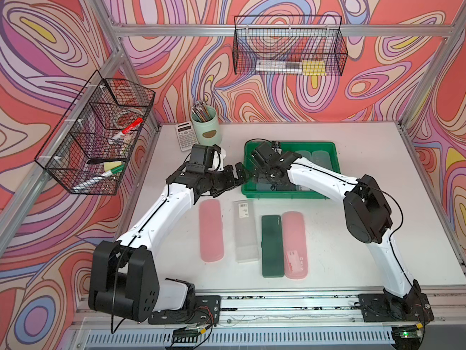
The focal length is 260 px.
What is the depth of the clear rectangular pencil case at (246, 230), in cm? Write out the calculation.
Real size: about 9.1 cm
Opposite edges: (233, 231), (259, 230)
Apparent size = sqrt((259 - 233)^2 + (231 - 230)^2) = 26 px
Distance = focal length * real size / apparent size = 260 * 9.1 / 26 = 91.0 cm
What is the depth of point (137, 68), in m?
1.036
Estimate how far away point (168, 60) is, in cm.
101.7
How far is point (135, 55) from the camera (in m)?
0.994
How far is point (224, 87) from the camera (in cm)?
112.4
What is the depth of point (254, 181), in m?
0.881
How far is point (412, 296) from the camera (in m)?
0.650
